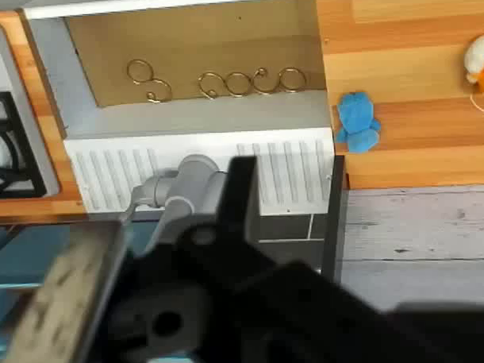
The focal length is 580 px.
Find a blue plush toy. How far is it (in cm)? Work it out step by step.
Location: (360, 128)
Edge pixels: (358, 153), (359, 92)
Size in the image = √((359 − 358)² + (153 − 92)²) = 61 px
Actual size ≈ 6.6 cm
Depth = focal length × actual size ÷ size in the image = 580 × 6.6 ÷ 61 = 62.8 cm
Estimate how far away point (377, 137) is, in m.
0.639
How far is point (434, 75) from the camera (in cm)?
61.8
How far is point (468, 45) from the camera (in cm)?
59.9
